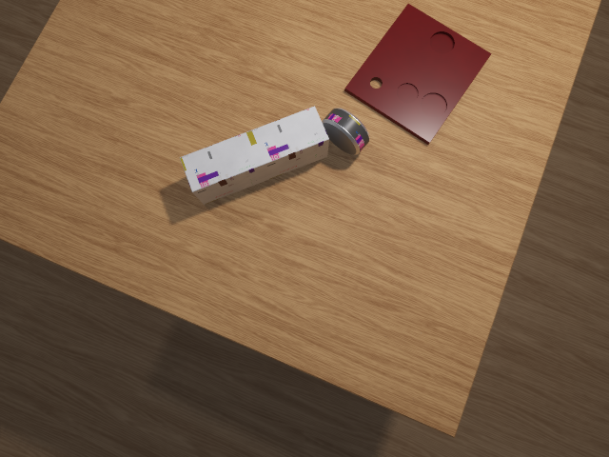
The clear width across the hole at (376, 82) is 2 cm.
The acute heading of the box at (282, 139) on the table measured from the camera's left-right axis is 22°.
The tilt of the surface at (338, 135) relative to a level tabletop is 90°.
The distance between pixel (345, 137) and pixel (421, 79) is 21 cm.
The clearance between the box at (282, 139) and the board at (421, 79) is 9 cm.
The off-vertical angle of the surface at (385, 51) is 90°.
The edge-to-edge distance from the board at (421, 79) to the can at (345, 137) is 6 cm.
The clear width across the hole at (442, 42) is 5 cm.
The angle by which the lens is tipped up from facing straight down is 11°.
